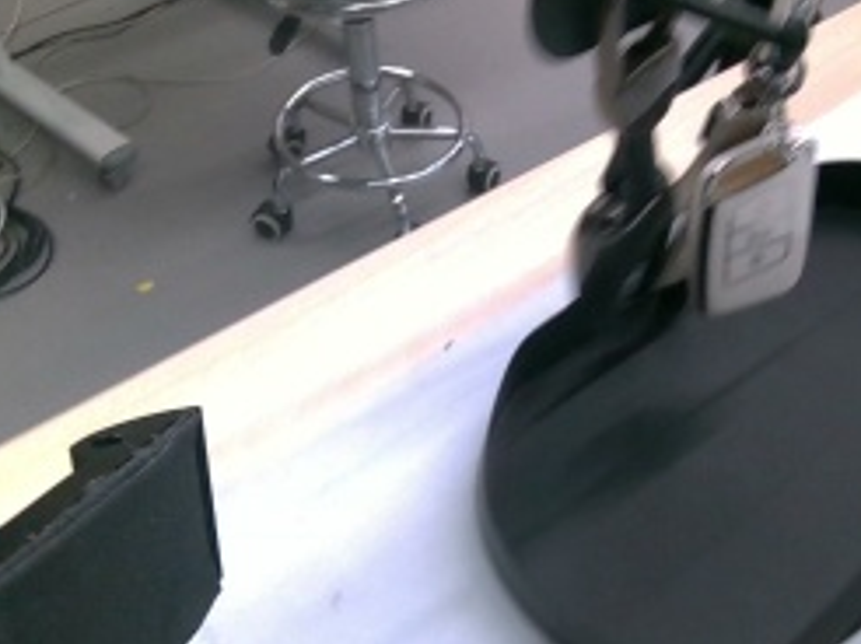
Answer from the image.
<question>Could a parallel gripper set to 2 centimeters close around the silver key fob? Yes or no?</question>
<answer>No.</answer>
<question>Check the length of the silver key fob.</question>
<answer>About 5.2 centimeters.</answer>
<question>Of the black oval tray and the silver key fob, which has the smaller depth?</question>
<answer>The silver key fob.</answer>
